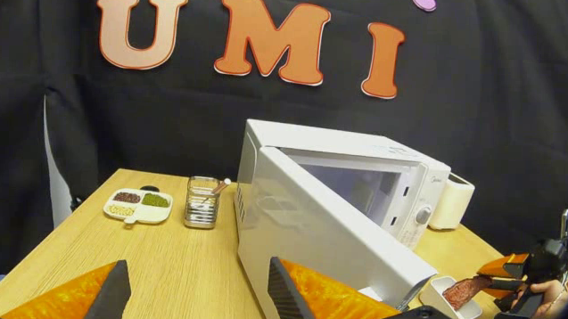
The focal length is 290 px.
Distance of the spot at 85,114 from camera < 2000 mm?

Yes

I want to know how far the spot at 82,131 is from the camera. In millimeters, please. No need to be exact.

I'd estimate 919 mm.

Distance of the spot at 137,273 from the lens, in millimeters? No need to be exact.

404 mm from the camera.

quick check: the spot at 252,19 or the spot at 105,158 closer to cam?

It looks like the spot at 252,19 is nearer.

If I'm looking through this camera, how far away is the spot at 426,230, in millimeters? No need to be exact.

It's roughly 716 mm from the lens.

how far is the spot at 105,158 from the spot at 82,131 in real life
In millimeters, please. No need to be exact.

Looks like 161 mm.

